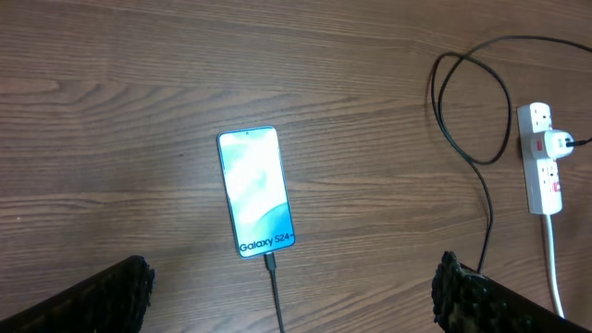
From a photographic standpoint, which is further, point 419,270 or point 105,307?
point 419,270

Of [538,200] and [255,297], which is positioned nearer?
[255,297]

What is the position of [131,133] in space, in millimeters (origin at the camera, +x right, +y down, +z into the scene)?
(-190, -39, 345)

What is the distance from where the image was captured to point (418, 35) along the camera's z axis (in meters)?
0.501

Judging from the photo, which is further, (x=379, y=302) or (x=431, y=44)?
(x=431, y=44)

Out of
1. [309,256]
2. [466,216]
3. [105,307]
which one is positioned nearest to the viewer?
[105,307]

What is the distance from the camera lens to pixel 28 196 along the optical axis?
12.10 inches

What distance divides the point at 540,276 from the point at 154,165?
691 millimetres

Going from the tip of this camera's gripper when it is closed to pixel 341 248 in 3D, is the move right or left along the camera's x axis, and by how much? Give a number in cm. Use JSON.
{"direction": "right", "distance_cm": 6.4}

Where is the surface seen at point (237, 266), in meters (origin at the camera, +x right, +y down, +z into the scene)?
(-0.074, 0.124, 0.374)

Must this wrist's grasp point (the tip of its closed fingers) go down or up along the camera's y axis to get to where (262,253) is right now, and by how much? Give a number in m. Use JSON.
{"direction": "down", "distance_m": 0.075}

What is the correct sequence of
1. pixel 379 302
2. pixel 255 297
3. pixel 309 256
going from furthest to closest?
pixel 379 302 → pixel 309 256 → pixel 255 297

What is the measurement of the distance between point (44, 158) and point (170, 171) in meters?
0.125

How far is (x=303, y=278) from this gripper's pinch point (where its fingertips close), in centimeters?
32.8

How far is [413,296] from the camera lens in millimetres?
460

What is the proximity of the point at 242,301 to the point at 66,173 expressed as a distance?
247 mm

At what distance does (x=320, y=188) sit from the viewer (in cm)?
41.9

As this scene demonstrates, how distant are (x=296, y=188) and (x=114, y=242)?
8.77 inches

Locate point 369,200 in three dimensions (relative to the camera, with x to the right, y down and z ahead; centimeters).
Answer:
(10.7, 4.9, 44.5)

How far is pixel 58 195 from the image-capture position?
31.6cm

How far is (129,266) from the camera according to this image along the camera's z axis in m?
0.086

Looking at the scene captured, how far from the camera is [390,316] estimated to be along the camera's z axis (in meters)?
0.443

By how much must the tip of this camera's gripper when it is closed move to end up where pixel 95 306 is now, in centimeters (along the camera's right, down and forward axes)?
(-4.7, 0.0, -2.4)

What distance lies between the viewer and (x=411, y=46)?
1.618 feet

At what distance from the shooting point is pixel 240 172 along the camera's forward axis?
0.375 metres

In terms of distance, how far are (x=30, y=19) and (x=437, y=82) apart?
555 millimetres

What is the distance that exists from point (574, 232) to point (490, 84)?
1.165ft
